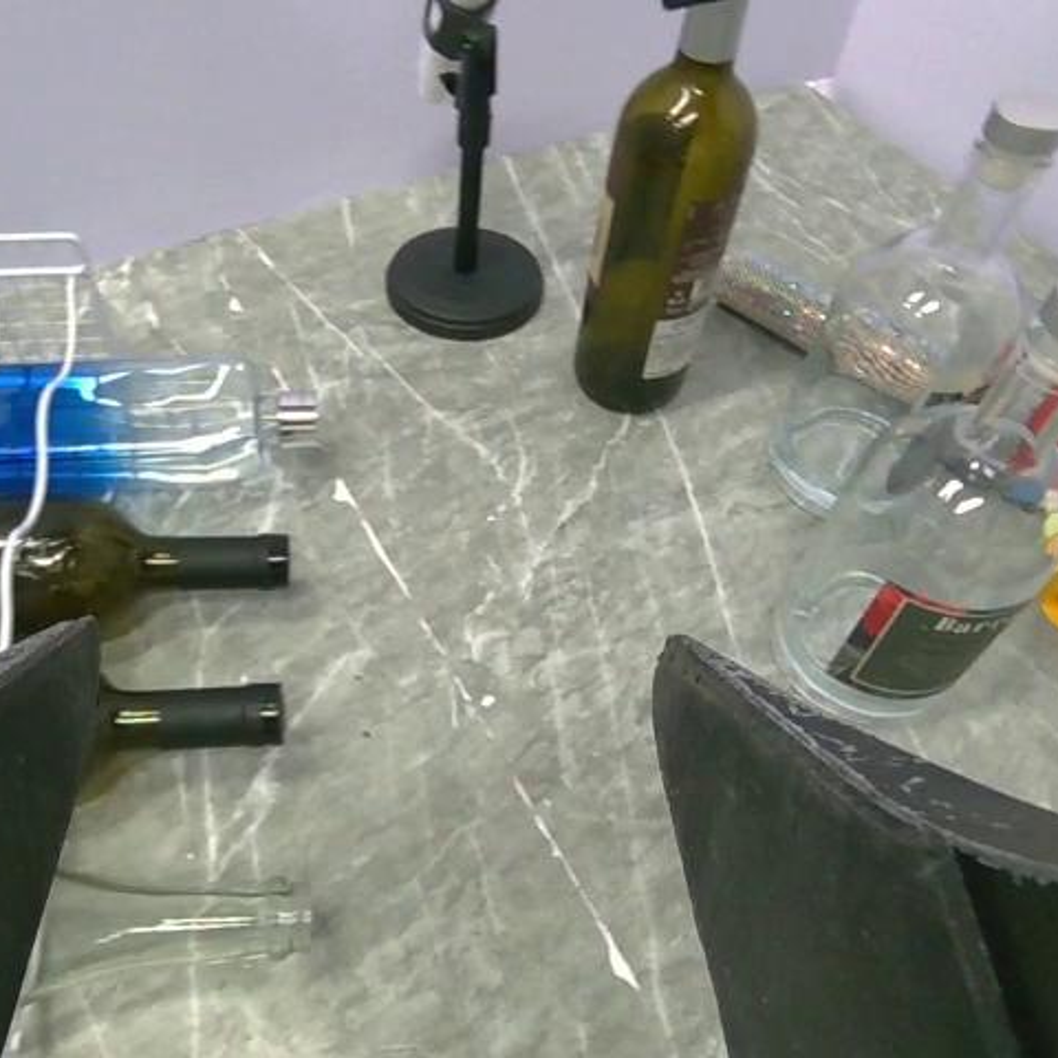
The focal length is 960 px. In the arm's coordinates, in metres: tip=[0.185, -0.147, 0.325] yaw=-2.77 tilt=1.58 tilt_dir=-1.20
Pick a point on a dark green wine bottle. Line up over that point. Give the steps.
Dark green wine bottle: pixel (192, 717)
Where the gripper would land: below the image
Gap right in the image ~ -0.084 m
Gap up in the image ~ 0.126 m
Image right, in the arm's axes = (cos(yaw), sin(yaw)) = (cos(-2.77), sin(-2.77)) = (-0.932, -0.363)
Image up, in the arm's axes = (-sin(yaw), cos(yaw)) = (0.363, -0.932)
Move = gap right * image right + gap up * image up = -0.084 * (-0.932, -0.363) + 0.126 * (0.363, -0.932) = (0.124, -0.087) m
New position = tip + move = (0.185, -0.147) + (0.124, -0.087) = (0.309, -0.234) m
Length of the move = sqrt(0.124**2 + (-0.087)**2) = 0.151 m
Lined up before moving (within 0.02 m)? 0.151 >= 0.02, so no
